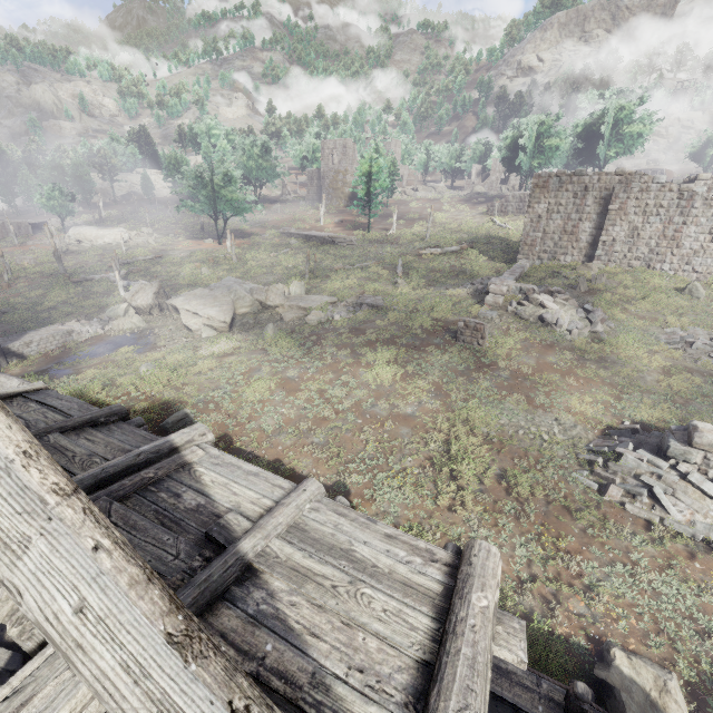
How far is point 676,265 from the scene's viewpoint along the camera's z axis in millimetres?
23359

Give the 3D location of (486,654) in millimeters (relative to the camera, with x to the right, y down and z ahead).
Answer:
(1027, 2358, 2820)

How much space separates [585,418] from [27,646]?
47.5 ft

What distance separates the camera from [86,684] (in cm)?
157

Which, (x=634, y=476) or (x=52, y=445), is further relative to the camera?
(x=634, y=476)

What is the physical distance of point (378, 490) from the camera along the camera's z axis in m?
9.95

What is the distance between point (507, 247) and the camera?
32.5m

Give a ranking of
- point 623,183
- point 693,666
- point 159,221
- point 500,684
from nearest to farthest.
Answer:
point 500,684 → point 693,666 → point 623,183 → point 159,221

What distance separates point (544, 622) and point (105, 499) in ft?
27.2

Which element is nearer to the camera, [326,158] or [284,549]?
[284,549]

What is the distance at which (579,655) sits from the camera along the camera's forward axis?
6.70 m

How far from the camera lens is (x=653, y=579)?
7820 millimetres

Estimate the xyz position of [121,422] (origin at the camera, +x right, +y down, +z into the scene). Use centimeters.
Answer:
(-402, 114, 611)

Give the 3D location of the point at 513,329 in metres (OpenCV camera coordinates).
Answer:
(7.60, -1.33, 17.31)

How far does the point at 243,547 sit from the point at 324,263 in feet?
108

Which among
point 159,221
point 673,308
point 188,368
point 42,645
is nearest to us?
point 42,645

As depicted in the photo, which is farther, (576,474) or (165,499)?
(576,474)

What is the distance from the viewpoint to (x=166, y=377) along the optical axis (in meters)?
13.8

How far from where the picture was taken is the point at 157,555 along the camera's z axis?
136 inches

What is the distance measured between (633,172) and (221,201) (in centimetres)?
4273

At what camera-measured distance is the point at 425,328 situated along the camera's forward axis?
1780cm

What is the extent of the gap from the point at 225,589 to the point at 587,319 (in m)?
19.4

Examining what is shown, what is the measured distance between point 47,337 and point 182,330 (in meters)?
6.90
